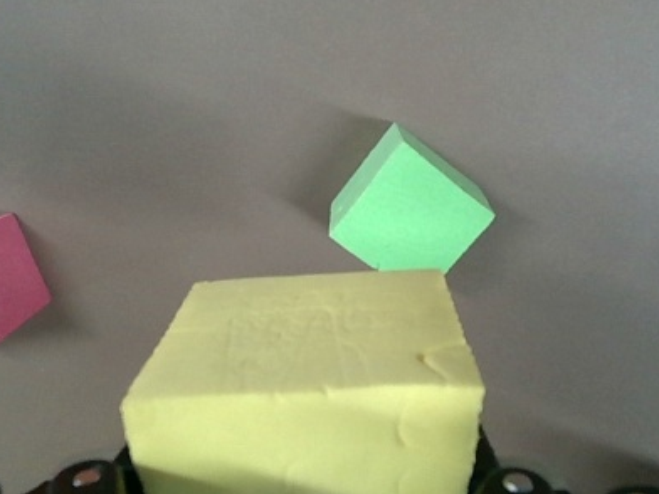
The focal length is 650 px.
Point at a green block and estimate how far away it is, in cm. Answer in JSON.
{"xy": [409, 210], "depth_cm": 31.8}
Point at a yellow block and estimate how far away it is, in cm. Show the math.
Pixel: (300, 412)
Opposite edges: (125, 429), (476, 429)
Apparent size = 476 − 125 = 351 px
Real size ≈ 6.2 cm
Distance from the camera = focal length × real size / apparent size = 650 × 6.2 / 351 = 11.5 cm
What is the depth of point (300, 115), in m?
0.369
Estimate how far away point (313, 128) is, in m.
0.370
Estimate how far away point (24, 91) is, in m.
0.371
